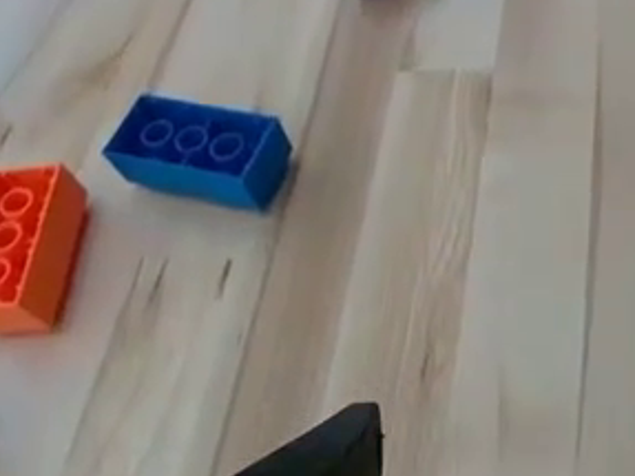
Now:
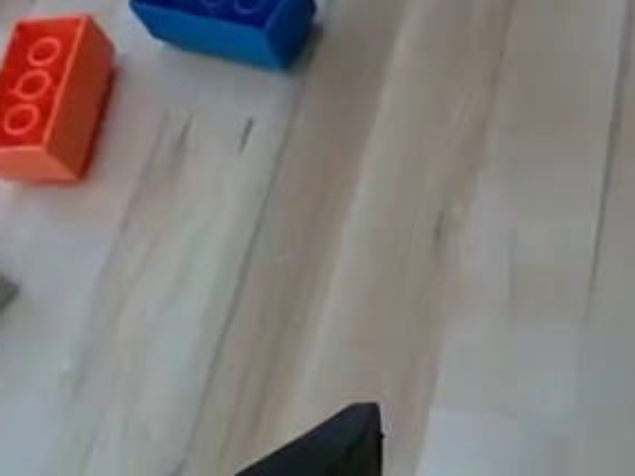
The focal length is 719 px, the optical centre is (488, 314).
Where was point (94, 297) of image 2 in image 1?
[69, 456]
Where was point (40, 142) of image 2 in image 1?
[13, 298]
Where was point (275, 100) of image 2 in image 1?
[253, 241]
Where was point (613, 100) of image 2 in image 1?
[589, 233]
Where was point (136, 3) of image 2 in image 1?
[109, 152]
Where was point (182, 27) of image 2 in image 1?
[156, 173]
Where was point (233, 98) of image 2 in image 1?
[209, 240]
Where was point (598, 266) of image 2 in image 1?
[586, 404]
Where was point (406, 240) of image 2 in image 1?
[391, 383]
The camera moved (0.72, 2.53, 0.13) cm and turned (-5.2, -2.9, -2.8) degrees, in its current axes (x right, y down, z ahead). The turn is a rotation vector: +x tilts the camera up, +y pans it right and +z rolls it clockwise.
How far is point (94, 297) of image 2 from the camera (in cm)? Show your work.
Same point in image 1: (69, 456)
Lens distortion: small
With the camera's turn undone = (69, 456) rotated by (5.2, 2.9, 2.8) degrees = (117, 367)
Parallax in y = 367 - 297 = 70 px
Pixels from centre = 367 - 314 = 53 px
Depth = (focal length * move down - pixels from centre * move ahead) / parallax = (719 * 2.53 - 53 * 0.13) / 70 = (1819.07 - 6.89) / 70 = 1812.18 / 70 = 25.9 cm
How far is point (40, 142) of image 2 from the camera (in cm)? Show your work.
Same point in image 1: (13, 298)
Lens distortion: small
With the camera's turn undone = (13, 298) rotated by (5.2, 2.9, 2.8) degrees = (63, 212)
Parallax in y = 212 - 142 = 70 px
Pixels from centre = 212 - 314 = -102 px
Depth = (focal length * move down - pixels from centre * move ahead) / parallax = (719 * 2.53 - (-102) * 0.13) / 70 = (1819.07 - (-13.26)) / 70 = 1832.33 / 70 = 26.2 cm
